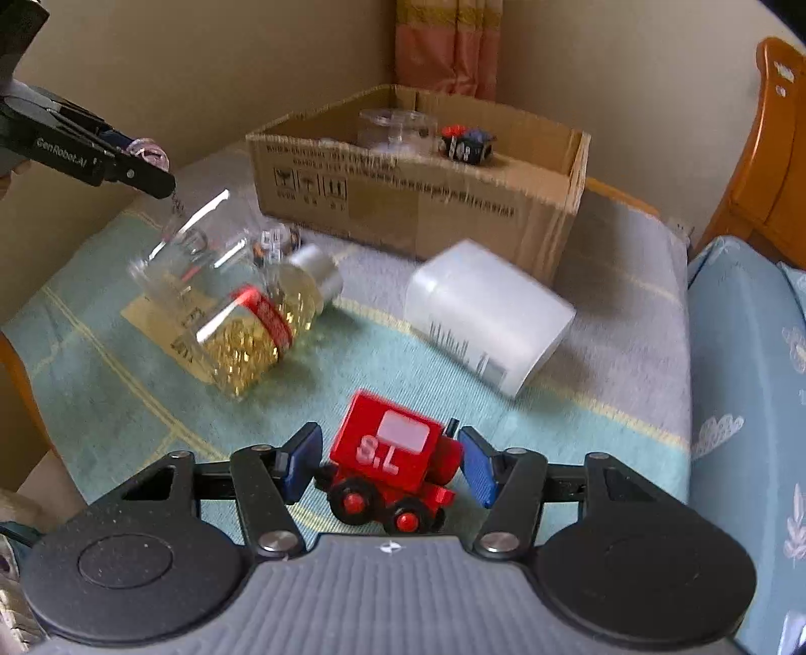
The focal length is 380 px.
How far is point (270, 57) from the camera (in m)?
0.464
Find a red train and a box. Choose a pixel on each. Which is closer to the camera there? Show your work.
Red train: at (393, 458), depth ≈ 11.9 cm
Box: at (516, 205), depth ≈ 20.5 cm
Comparison: 11.9 < 20.5
Answer: red train
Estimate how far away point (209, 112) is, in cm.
43.5
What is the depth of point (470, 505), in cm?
16.8
